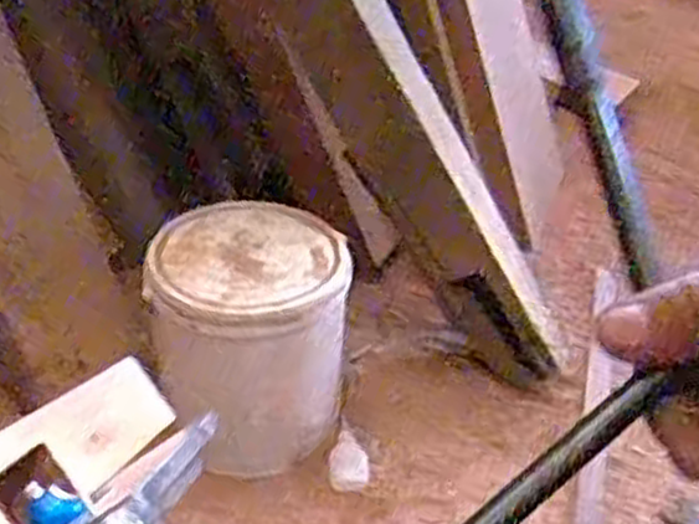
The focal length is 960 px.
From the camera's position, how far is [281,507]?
874 mm

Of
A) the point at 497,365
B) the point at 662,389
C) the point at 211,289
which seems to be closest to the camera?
the point at 662,389

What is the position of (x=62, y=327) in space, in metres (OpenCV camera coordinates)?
(-0.281, 0.064, 0.935)

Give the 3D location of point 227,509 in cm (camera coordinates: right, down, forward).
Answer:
(-10.9, 22.1, 85.8)

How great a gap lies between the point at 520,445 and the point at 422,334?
0.180 metres

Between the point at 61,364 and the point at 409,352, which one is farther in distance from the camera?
the point at 409,352

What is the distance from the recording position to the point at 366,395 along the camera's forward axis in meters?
0.976

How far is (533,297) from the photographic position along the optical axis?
100.9cm

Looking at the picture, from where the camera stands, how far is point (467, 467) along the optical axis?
95.0 centimetres

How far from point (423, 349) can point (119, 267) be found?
361 millimetres

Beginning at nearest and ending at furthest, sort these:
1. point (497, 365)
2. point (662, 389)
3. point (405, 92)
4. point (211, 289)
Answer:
point (662, 389), point (211, 289), point (405, 92), point (497, 365)

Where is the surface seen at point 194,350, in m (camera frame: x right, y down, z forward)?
(-0.147, 0.084, 0.910)

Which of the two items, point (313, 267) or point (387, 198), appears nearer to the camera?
point (313, 267)

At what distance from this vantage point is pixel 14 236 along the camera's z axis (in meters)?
0.912

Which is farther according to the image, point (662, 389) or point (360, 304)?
point (360, 304)

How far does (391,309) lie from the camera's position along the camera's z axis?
3.651 feet

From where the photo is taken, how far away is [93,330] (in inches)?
37.14

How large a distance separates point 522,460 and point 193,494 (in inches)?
13.30

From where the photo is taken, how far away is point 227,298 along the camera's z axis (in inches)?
31.86

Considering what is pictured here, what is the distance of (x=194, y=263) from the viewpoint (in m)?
0.847

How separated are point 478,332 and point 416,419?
11.6 cm

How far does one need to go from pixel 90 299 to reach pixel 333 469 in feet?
0.951

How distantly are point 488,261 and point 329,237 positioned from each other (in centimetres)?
17.4
